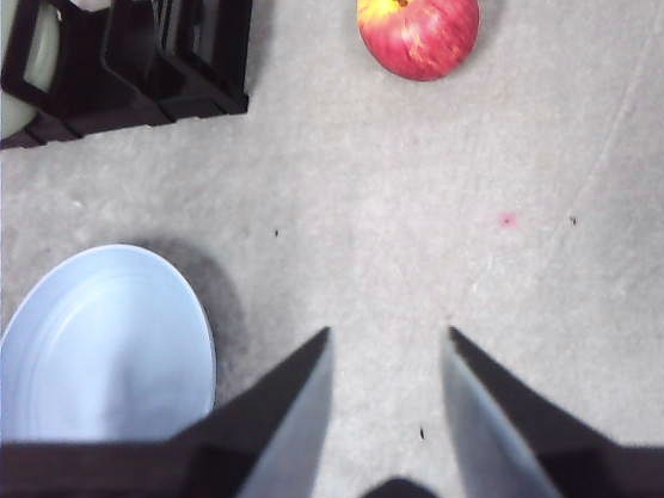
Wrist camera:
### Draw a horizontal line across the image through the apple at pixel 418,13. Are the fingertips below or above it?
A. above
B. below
B. below

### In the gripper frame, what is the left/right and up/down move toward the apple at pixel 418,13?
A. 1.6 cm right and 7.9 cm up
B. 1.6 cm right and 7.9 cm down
A. 1.6 cm right and 7.9 cm up

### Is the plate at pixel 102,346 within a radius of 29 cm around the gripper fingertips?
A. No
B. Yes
A. No

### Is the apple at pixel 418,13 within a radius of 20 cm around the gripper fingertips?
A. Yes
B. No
B. No

